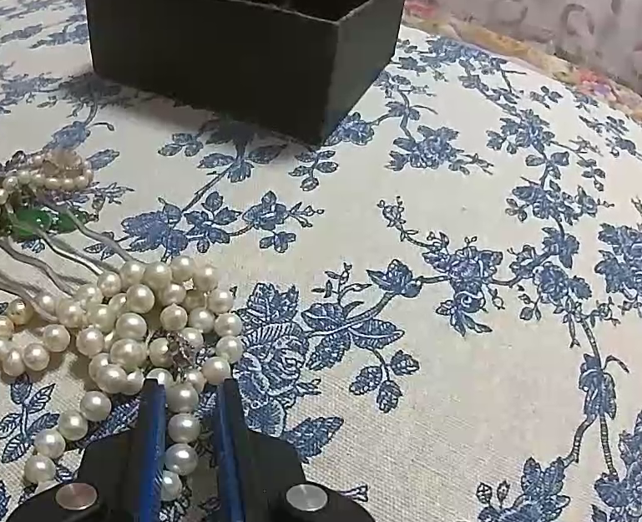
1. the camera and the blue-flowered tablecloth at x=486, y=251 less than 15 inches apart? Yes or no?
Yes.
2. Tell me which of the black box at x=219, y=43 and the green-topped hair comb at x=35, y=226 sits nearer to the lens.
The green-topped hair comb is nearer.
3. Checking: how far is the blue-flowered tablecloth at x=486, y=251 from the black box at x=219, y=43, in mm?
approx 135 millimeters
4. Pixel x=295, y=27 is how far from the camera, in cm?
Approximately 18.2 centimeters.
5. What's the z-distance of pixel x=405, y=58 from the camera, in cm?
About 30.6 centimeters.
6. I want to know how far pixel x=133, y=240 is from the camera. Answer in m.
Roughly 0.162 meters from the viewpoint.
